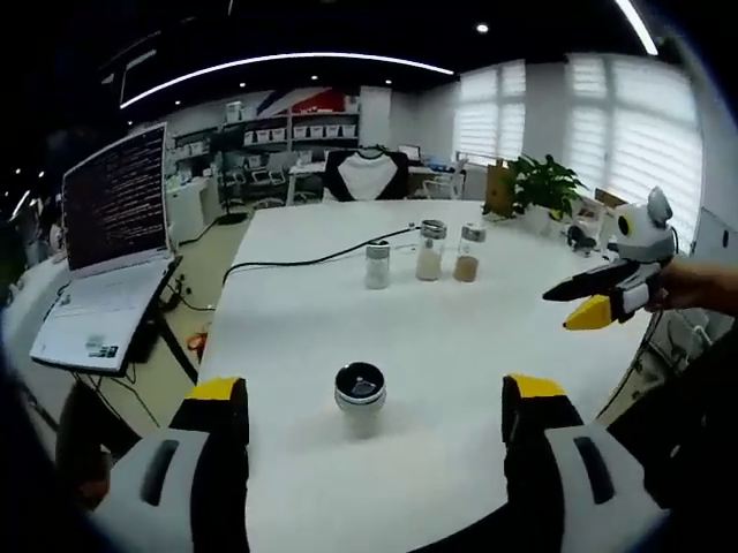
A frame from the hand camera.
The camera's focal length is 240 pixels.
### Quick one: depth of the spot at <343, 136> in centimetres? A rough figure will do.
approx. 427 cm

### Which one is deeper in the image, the spot at <490, 202> or the spot at <456, 84>?
the spot at <456, 84>

### What is the distance between the camera and the spot at <446, 373> in centimetres? A rough figure will do.
approx. 31 cm

### Which is at less depth: the spot at <456, 145> or the spot at <544, 330>?
the spot at <544, 330>

### Give an estimate of the distance between the spot at <456, 145> and the spot at <456, 84>. I need it in centimetres. A rough figure will do.
approx. 124 cm

### Calculate the distance from the spot at <343, 136> to the spot at <430, 283>. I need it in centimetres. A rough figure will do.
approx. 475 cm

### Calculate the distance from the spot at <490, 202> to the spot at <446, 373>. I need it in centimetres. A rough figure will do.
approx. 106 cm

